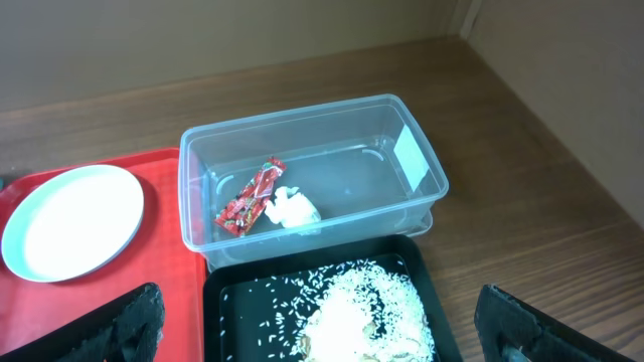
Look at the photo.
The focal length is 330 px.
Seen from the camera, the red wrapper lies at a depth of 45.5 centimetres.
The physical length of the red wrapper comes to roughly 12.9 centimetres.
